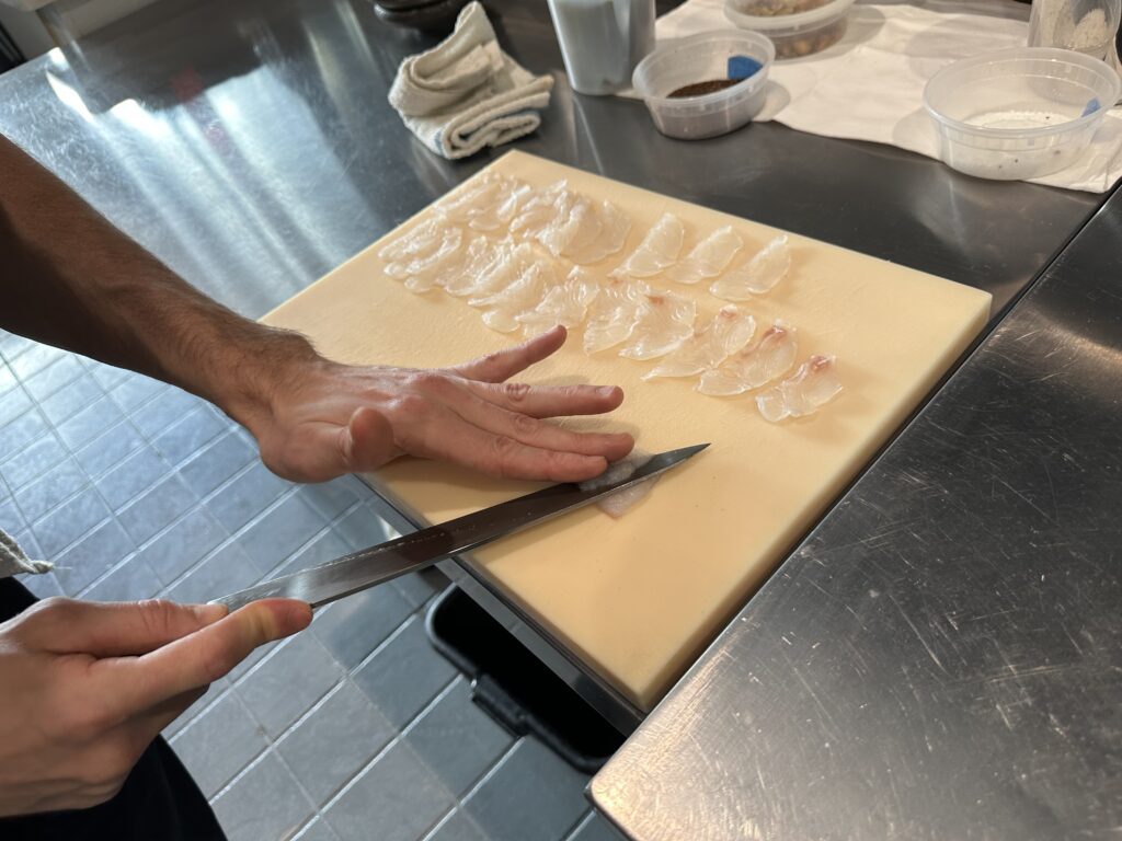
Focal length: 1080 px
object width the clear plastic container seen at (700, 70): 0.108 m
